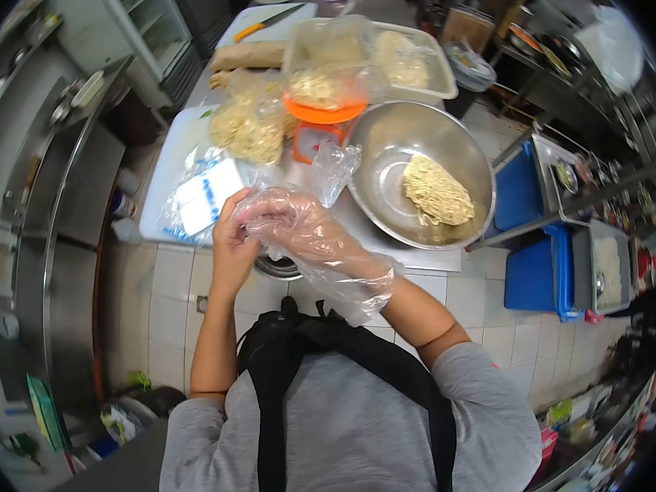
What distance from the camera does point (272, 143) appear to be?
484 millimetres

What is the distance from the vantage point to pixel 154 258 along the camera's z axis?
1.360 meters

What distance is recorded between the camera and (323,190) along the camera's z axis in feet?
1.115

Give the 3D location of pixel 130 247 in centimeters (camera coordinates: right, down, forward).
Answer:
(-129.4, 0.9, 127.8)

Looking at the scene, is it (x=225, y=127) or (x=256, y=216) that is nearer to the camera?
(x=256, y=216)

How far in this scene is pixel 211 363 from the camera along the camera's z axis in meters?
0.300

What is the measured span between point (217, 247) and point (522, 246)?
1685 millimetres

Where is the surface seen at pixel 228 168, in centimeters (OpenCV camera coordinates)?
(-22.6, -18.0, 52.8)

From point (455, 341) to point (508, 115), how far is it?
2532mm

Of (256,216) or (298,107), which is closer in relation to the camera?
(256,216)

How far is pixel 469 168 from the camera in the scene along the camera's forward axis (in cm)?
46.3

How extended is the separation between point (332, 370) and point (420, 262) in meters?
0.347

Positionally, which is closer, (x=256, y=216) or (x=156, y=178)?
(x=256, y=216)

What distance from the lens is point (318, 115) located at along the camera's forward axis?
420mm

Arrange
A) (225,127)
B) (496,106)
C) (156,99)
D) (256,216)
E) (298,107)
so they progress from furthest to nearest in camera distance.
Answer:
(496,106) > (156,99) > (225,127) > (298,107) > (256,216)

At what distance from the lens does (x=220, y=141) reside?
1.687 ft

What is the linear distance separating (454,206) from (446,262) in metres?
0.139

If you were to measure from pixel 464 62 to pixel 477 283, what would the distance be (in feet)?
5.575

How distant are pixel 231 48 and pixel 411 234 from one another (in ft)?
2.619

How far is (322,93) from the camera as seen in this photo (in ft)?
1.283

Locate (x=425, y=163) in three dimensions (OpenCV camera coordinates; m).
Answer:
(0.219, -0.184, 0.513)

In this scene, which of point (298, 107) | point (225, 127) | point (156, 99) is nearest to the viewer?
point (298, 107)

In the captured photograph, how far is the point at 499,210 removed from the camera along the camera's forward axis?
1162 millimetres
